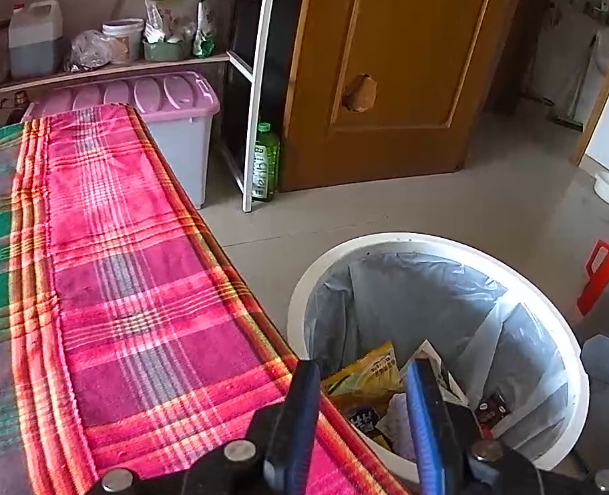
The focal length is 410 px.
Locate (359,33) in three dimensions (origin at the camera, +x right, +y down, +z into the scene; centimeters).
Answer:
(13.9, -60.8, 105.0)

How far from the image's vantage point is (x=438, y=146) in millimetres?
1469

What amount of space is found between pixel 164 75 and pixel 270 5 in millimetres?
463

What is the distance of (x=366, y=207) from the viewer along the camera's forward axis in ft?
4.270

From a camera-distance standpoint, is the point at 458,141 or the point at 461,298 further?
the point at 458,141

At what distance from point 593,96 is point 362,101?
2852 mm

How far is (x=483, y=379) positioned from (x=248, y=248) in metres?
0.784

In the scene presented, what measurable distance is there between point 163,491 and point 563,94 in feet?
12.441

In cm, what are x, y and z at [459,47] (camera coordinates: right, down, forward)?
(50.6, -69.0, 121.2)

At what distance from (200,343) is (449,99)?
4.581ft

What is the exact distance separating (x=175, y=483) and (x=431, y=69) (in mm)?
1392

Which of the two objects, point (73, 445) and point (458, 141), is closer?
point (73, 445)

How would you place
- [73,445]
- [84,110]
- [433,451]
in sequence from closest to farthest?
[433,451] → [73,445] → [84,110]

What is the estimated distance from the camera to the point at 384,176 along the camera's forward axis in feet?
4.717

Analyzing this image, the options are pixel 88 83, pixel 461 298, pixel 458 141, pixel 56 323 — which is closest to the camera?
pixel 56 323

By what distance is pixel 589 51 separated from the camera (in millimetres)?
2641

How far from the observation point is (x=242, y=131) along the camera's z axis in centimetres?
119.2

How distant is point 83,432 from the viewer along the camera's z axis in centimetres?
15.2

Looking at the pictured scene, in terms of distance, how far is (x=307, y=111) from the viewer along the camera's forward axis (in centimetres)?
115.3

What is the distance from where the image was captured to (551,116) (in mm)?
2769

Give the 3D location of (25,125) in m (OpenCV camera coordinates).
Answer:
(-0.327, -0.141, 0.380)

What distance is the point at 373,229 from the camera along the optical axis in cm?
121.3

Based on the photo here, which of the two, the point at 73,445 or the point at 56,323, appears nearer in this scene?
the point at 73,445
